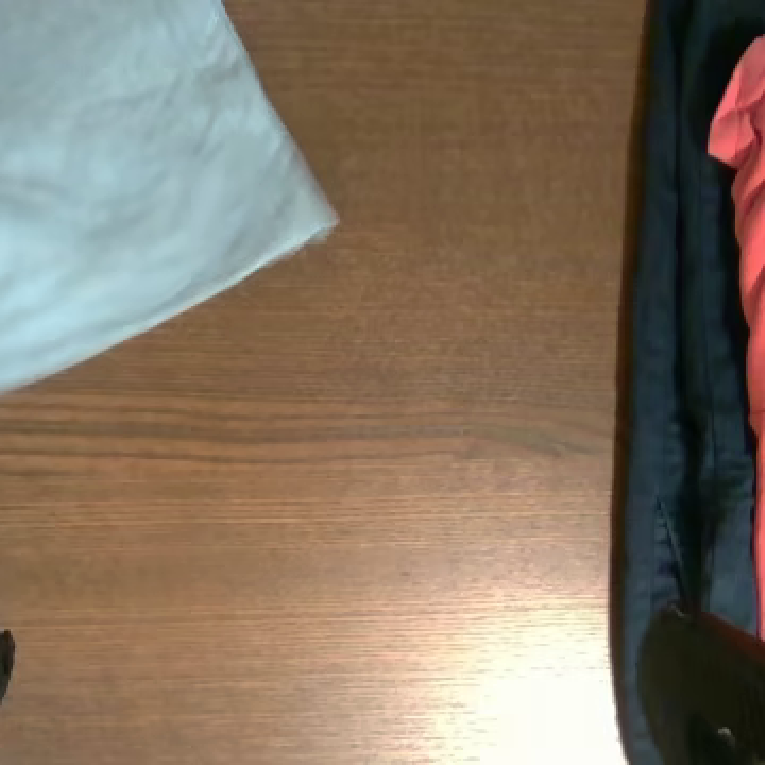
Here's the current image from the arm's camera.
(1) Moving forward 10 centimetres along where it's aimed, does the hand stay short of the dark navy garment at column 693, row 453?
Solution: Yes.
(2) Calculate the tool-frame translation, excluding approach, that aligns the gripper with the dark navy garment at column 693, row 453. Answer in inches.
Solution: 6.8 inches to the right, 3.6 inches down.
